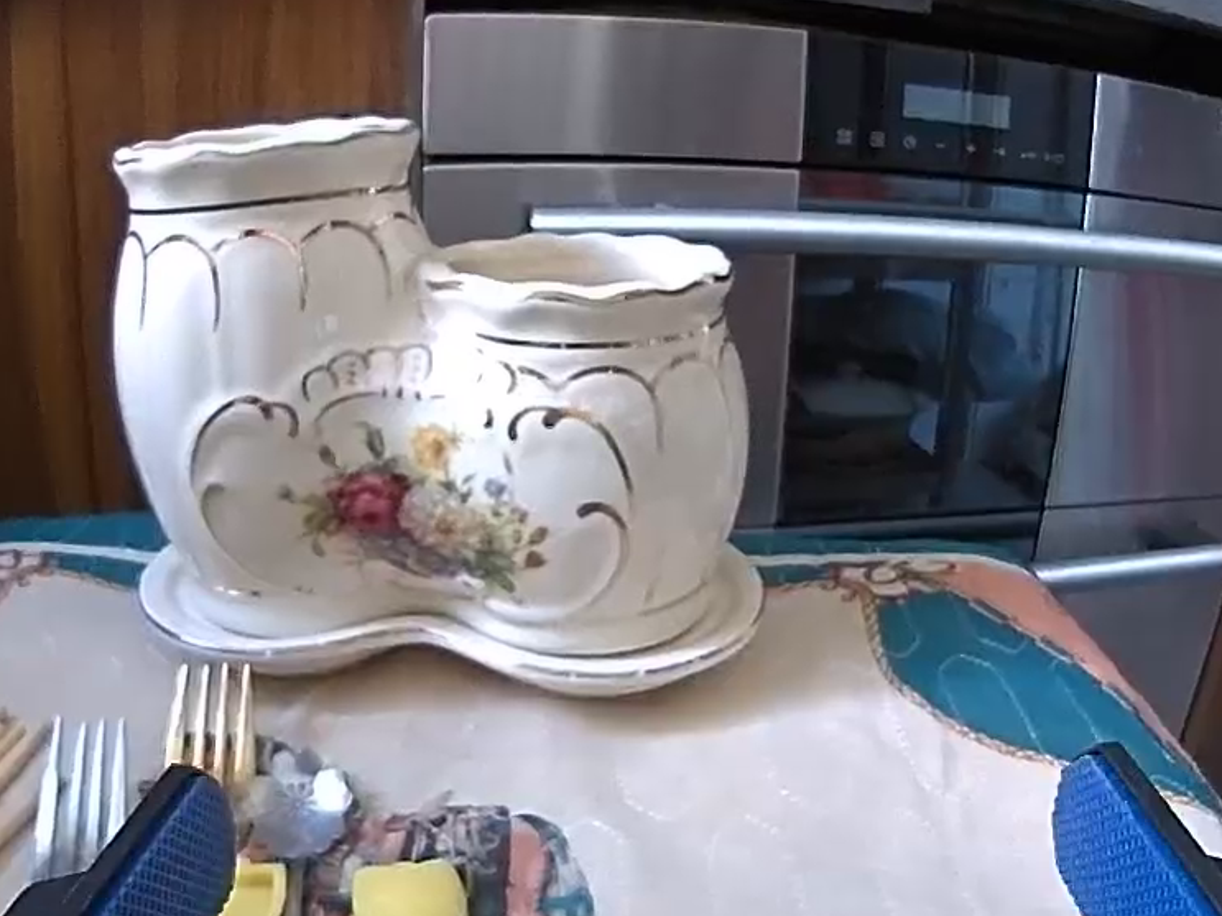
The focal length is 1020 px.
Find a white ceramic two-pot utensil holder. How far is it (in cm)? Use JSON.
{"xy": [416, 420], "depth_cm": 24.4}
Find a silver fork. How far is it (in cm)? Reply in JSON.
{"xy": [79, 814], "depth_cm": 21.6}
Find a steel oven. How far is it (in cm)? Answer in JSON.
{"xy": [976, 321], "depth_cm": 58.7}
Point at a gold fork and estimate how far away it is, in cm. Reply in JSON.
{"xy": [211, 716], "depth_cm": 26.1}
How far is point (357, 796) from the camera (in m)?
0.237
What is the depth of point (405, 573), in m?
0.268
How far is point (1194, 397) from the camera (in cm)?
64.3
